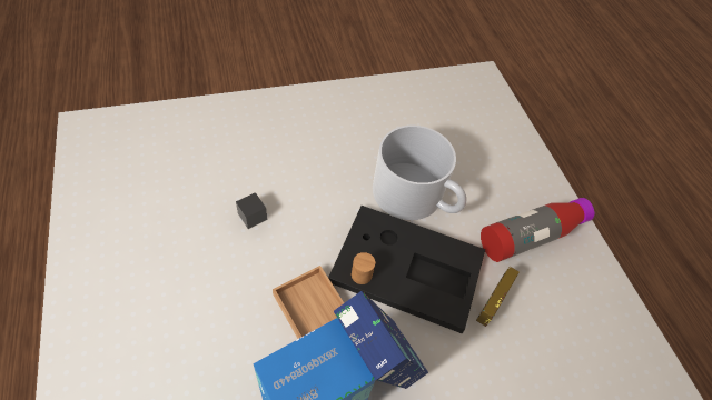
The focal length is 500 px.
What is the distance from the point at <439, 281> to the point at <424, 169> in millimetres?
Approx. 158 mm.
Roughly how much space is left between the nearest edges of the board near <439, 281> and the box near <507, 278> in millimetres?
Approx. 10 mm.
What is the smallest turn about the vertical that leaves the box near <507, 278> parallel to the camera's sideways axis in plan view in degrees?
Approx. 55 deg.
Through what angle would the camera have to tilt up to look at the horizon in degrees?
Approx. 55 deg.
